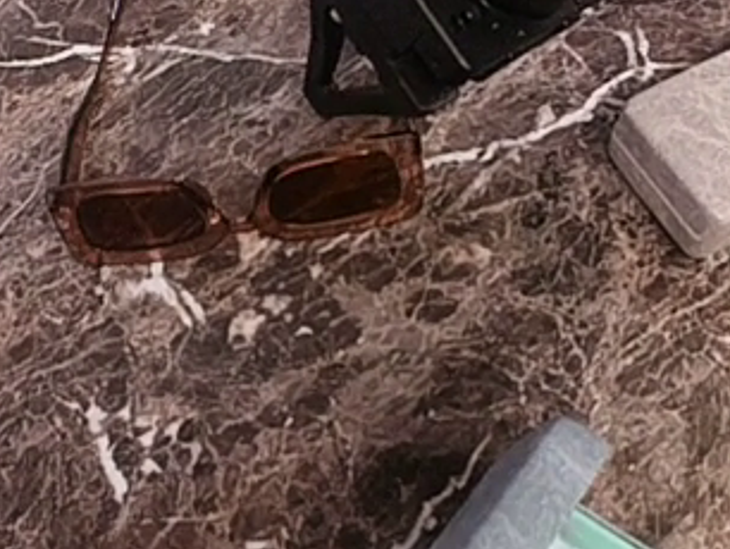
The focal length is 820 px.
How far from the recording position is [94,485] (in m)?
0.280

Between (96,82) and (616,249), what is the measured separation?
0.814 ft

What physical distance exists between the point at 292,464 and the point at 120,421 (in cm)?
6.7

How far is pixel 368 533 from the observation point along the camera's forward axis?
0.268 m

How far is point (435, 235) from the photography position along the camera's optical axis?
32.0cm

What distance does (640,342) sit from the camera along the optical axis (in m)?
0.294

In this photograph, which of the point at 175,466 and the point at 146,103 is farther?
the point at 146,103

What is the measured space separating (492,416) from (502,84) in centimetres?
15.2

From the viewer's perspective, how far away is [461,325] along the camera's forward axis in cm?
30.2

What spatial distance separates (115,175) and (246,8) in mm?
110

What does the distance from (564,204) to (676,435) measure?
10.3 cm

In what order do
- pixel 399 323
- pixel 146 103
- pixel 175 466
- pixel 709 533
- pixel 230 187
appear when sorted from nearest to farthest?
pixel 709 533 → pixel 175 466 → pixel 399 323 → pixel 230 187 → pixel 146 103

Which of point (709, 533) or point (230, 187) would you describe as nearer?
point (709, 533)

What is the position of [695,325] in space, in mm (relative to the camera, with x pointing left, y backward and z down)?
(-126, -295, 21)

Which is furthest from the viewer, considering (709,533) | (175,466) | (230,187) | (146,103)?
(146,103)

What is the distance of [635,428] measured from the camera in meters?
0.279

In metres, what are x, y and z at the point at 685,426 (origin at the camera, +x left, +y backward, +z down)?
(-0.115, -0.278, 0.056)

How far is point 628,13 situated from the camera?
0.372 m

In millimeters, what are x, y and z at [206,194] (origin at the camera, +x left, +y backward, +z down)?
(61, -309, -30)

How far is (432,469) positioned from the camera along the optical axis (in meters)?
0.277

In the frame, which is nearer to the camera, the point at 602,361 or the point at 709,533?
the point at 709,533

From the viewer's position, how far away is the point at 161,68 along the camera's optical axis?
1.218ft

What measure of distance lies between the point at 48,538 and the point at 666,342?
0.238 m
